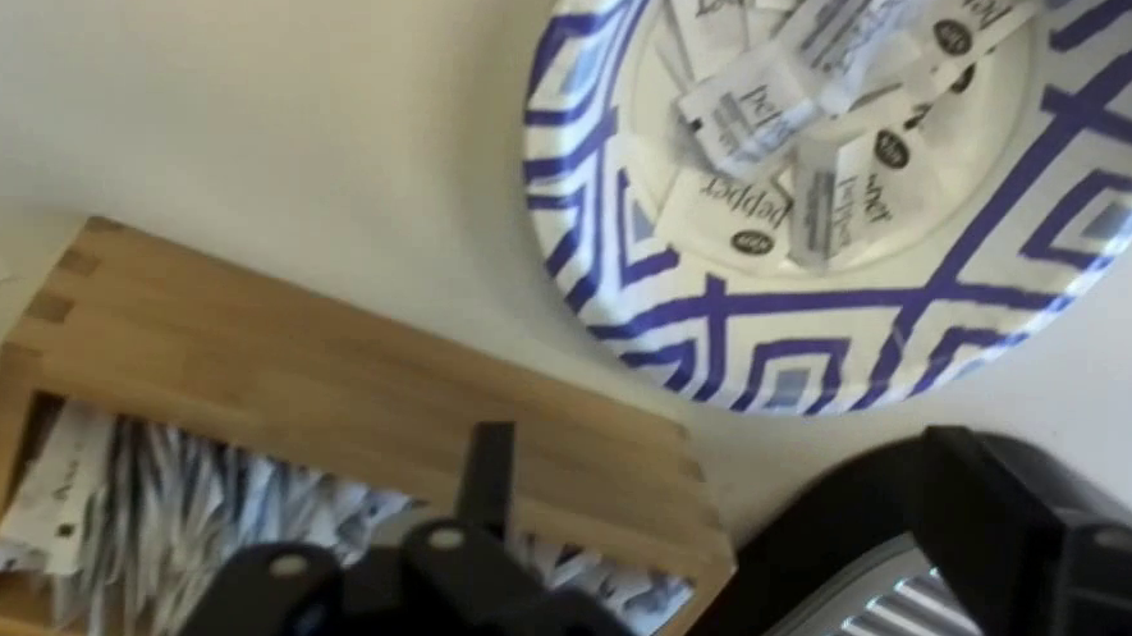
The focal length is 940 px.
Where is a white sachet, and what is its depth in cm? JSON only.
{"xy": [724, 218], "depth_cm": 24.6}
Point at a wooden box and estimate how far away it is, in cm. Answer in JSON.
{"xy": [161, 335], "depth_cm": 20.8}
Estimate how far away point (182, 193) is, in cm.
23.3
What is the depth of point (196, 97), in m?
0.220
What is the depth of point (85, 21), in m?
0.208
